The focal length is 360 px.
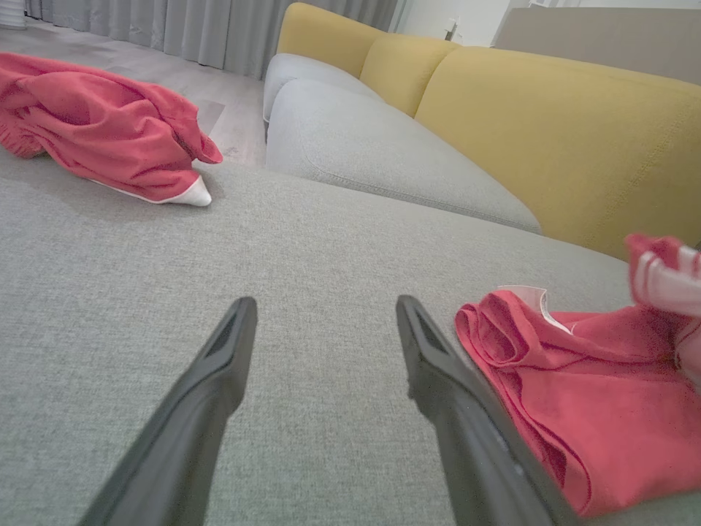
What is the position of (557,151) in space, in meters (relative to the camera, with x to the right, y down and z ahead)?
(0.482, -0.260, 0.870)

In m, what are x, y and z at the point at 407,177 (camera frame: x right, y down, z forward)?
(0.107, -0.161, 0.691)

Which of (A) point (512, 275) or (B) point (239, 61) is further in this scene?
(B) point (239, 61)

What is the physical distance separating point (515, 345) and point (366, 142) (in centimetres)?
62.6

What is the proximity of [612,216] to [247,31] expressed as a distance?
11.228ft

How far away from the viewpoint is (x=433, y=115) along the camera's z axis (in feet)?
4.95

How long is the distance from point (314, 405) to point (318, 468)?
3.0 cm

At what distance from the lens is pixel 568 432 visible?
0.20 metres

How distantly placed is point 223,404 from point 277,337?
0.395ft

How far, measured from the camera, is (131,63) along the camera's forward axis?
2353mm

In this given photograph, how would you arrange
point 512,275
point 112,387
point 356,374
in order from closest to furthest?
point 112,387, point 356,374, point 512,275

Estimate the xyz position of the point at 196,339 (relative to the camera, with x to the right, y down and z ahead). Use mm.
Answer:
(-79, 39, 176)

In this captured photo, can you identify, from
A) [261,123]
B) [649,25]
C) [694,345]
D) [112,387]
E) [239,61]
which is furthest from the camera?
[239,61]

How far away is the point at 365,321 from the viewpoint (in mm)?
229

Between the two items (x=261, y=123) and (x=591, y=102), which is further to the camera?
(x=261, y=123)

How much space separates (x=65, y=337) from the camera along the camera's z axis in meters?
0.15

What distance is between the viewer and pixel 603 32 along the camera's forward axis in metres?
1.17

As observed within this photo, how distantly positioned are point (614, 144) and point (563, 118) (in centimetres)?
16.8

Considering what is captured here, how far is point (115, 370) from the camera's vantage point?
0.15m

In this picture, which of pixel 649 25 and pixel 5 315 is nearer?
pixel 5 315

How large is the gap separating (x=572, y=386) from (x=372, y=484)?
5.88 inches

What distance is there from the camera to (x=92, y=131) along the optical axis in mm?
220

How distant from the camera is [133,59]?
2.50 meters
